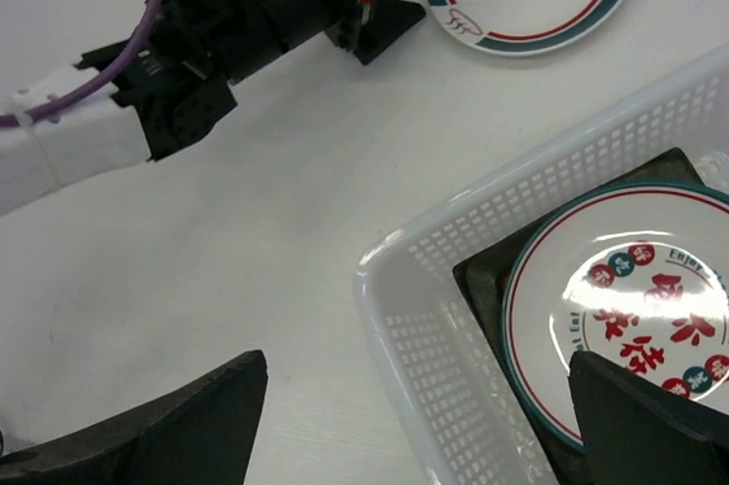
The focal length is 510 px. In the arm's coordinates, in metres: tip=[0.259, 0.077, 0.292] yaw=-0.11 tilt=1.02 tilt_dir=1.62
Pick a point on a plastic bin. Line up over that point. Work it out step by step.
Plastic bin: at (441, 398)
Going straight down, the gripper lands at: (501, 364)
Gap right in the image: about -0.042 m
Gap up in the image: about -0.026 m
Image right, in the arm's axes = (cos(yaw), sin(yaw)) = (cos(-0.11), sin(-0.11)) = (0.994, -0.110)
Image up, in the arm's axes = (-sin(yaw), cos(yaw)) = (0.110, 0.994)
Move = gap right * image right + gap up * image up = -0.042 * (0.994, -0.110) + (-0.026) * (0.110, 0.994) = (-0.045, -0.021) m
New position = tip + move = (0.259, 0.077) + (-0.045, -0.021) = (0.214, 0.056) m
Length of the move = sqrt((-0.045)^2 + (-0.021)^2) = 0.050 m
Lined up before the move (within 0.02 m)? 0.050 >= 0.02, so no
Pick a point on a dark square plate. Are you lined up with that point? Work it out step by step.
Dark square plate: at (492, 283)
Going straight down, the gripper lands at: (501, 364)
Gap right in the image: about -0.005 m
Gap up in the image: about 0.064 m
Image right, in the arm's axes = (cos(yaw), sin(yaw)) = (cos(-0.11), sin(-0.11)) = (0.994, -0.110)
Image up, in the arm's axes = (-sin(yaw), cos(yaw)) = (0.110, 0.994)
Move = gap right * image right + gap up * image up = -0.005 * (0.994, -0.110) + 0.064 * (0.110, 0.994) = (0.002, 0.064) m
New position = tip + move = (0.259, 0.077) + (0.002, 0.064) = (0.261, 0.141) m
Length of the move = sqrt(0.002^2 + 0.064^2) = 0.064 m
Lined up (within 0.02 m)? 0.064 >= 0.02, so no
